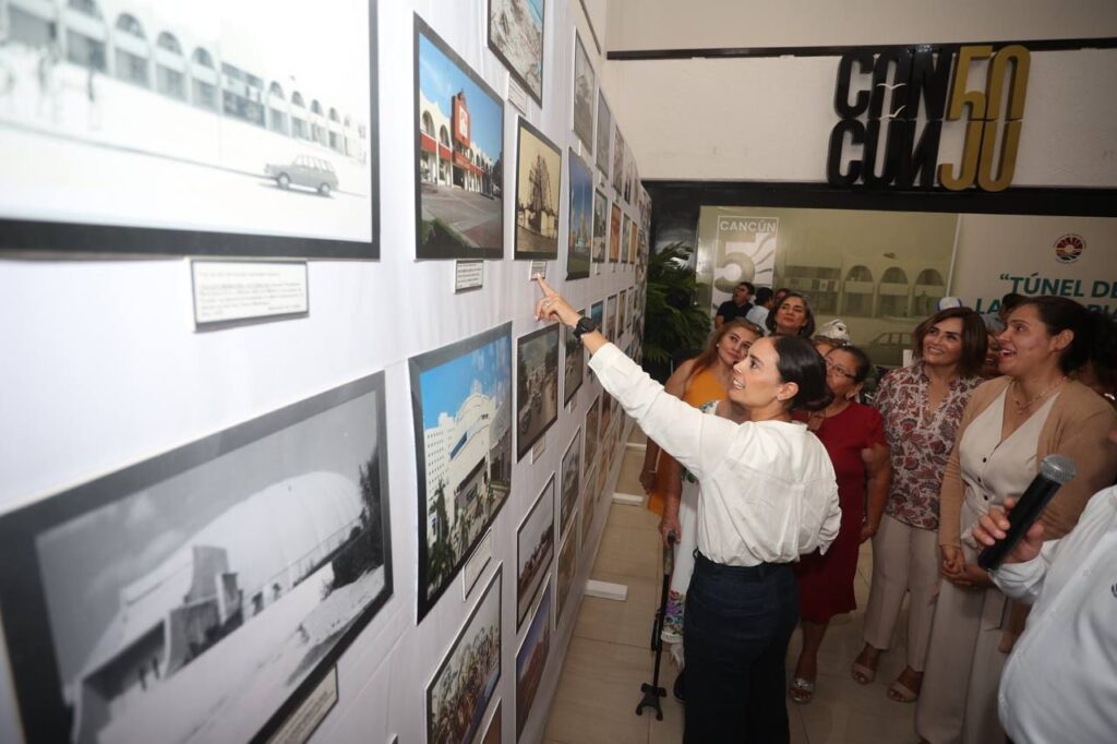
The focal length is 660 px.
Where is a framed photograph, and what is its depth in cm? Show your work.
Location: (459, 451)
Endpoints: (421, 620), (477, 334)
Apparent size = √((477 − 421)² + (620 − 334)²) = 291 px
Actual size ≈ 53.0 cm
Distance = focal length × actual size ÷ apparent size = 660 × 53.0 ÷ 291 = 120.2 cm
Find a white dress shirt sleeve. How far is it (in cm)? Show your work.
Location: (664, 414)
Endpoints: (593, 356), (722, 462)
Apparent size = √((722 − 593)² + (462 − 356)²) = 167 px
Actual size ≈ 39.0 cm
Distance = focal length × actual size ÷ apparent size = 660 × 39.0 ÷ 167 = 154.1 cm
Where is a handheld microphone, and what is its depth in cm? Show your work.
Location: (1029, 507)
Endpoints: (985, 568), (1067, 457)
Apparent size = √((1067 − 985)² + (568 − 457)²) = 138 px
Actual size ≈ 26.6 cm
Distance = focal length × actual size ÷ apparent size = 660 × 26.6 ÷ 138 = 127.2 cm
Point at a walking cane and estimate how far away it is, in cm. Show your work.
Location: (658, 638)
Endpoints: (656, 718), (671, 530)
Apparent size = √((671 − 656)² + (718 − 530)²) = 189 px
Actual size ≈ 67.4 cm
Distance = focal length × actual size ÷ apparent size = 660 × 67.4 ÷ 189 = 235.4 cm
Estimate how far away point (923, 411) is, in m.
2.28
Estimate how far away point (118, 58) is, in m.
0.56
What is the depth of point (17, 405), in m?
0.54
